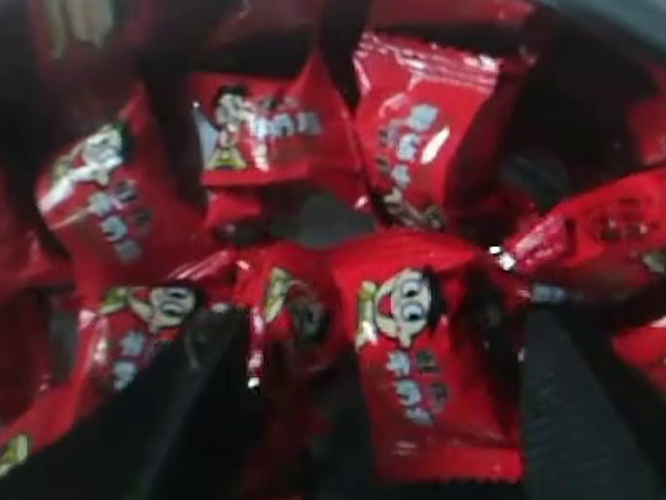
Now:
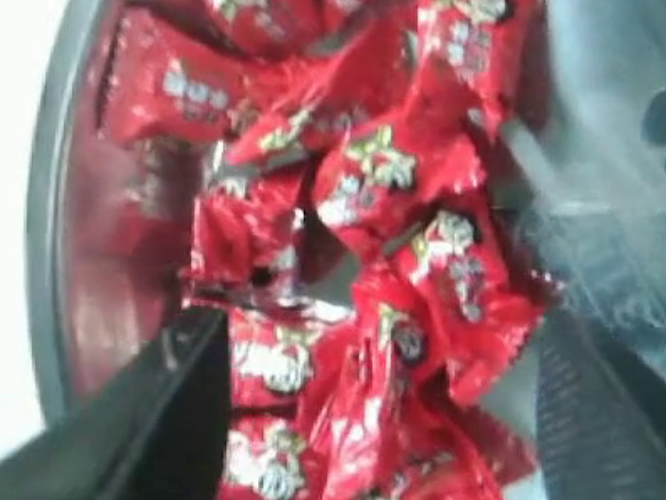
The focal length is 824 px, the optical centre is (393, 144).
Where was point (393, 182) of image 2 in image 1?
out of view
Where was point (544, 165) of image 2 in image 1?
hidden
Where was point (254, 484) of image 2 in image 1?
out of view
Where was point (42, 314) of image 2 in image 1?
out of view
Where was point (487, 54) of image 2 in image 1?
hidden
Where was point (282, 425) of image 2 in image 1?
out of view
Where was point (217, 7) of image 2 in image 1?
out of view
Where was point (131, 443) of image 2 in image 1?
on the gripper
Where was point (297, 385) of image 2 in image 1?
out of view
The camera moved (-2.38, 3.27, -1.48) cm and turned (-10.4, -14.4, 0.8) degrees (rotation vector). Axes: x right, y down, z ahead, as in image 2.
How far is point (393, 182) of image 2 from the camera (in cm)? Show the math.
In image 1: out of view, so can't triangulate
Depth ≈ 16.3 cm
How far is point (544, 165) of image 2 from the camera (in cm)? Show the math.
In image 1: hidden, so can't triangulate
Depth ≈ 17.3 cm
